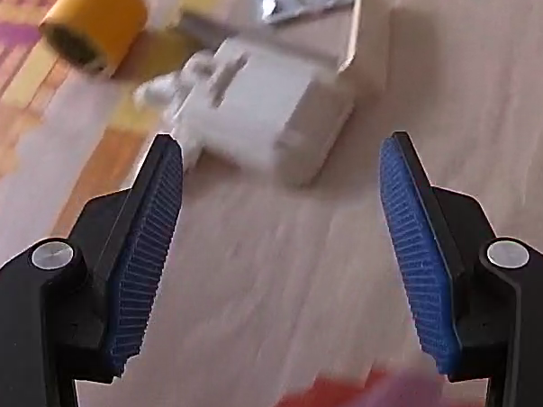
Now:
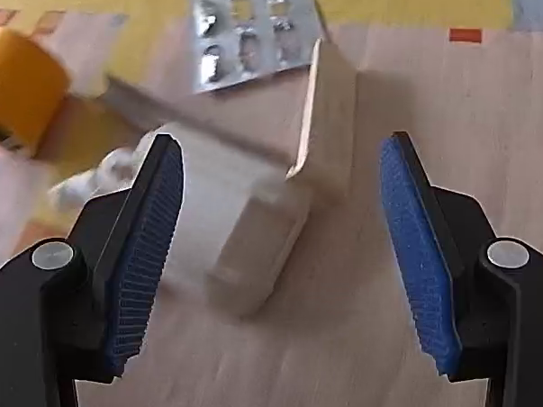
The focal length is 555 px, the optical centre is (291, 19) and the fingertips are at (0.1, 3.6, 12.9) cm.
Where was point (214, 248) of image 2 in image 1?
[280, 122]
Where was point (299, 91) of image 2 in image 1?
[345, 18]
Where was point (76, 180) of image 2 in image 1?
[159, 81]
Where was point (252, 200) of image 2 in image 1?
[312, 83]
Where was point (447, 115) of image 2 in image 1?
[463, 39]
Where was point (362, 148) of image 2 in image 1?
[395, 61]
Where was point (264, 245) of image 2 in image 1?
[322, 118]
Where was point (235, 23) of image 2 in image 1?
out of view
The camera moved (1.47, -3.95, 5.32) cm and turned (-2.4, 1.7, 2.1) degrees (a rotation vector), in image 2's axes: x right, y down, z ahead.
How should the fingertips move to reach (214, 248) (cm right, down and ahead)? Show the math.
Match in image 1: (280, 122)
Lens distortion: too large to triangulate
Estimated depth ≈ 15.7 cm
Right of the camera ≈ -2.3 cm
Down from the camera ≈ 6.9 cm
From the fingertips = (right, down, depth) − fingertips = (-2.3, 6.9, 15.7) − (0.1, 3.6, 12.9) = (-2.4, 3.3, 2.8) cm
Would the fingertips close on that exact spot? no
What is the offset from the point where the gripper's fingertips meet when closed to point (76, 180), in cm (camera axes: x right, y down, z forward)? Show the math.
Match in image 1: (159, 81)
Lens distortion: too large to triangulate
Estimated depth ≈ 18.7 cm
Right of the camera ≈ -7.9 cm
Down from the camera ≈ 5.9 cm
From the fingertips = (right, down, depth) − fingertips = (-7.9, 5.9, 18.7) − (0.1, 3.6, 12.9) = (-8.0, 2.3, 5.8) cm
Would the fingertips close on that exact spot? no
